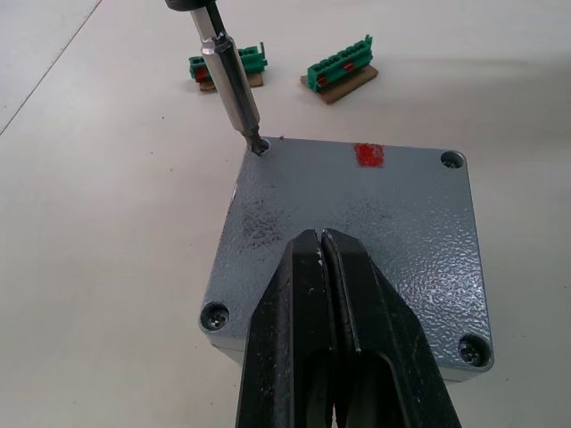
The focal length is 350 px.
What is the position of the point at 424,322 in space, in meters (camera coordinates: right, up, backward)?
(0.033, -0.026, -0.082)

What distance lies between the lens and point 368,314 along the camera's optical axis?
6.4cm

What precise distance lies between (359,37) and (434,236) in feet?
0.59

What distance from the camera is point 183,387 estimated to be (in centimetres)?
11.8

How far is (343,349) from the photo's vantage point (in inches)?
2.37

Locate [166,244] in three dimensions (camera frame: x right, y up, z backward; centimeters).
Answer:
(-5.1, -1.4, -14.9)

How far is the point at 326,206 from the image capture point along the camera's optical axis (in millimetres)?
102

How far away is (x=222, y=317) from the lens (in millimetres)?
87

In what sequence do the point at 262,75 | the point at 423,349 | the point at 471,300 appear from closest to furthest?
the point at 423,349
the point at 471,300
the point at 262,75

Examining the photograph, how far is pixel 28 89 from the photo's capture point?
0.717 ft

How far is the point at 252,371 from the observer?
5.5 centimetres

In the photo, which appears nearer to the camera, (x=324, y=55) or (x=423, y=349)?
(x=423, y=349)

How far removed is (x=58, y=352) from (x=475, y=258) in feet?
0.48

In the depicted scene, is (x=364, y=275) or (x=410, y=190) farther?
(x=410, y=190)

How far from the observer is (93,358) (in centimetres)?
12.6

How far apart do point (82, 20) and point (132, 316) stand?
0.24 metres

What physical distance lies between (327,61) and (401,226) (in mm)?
132
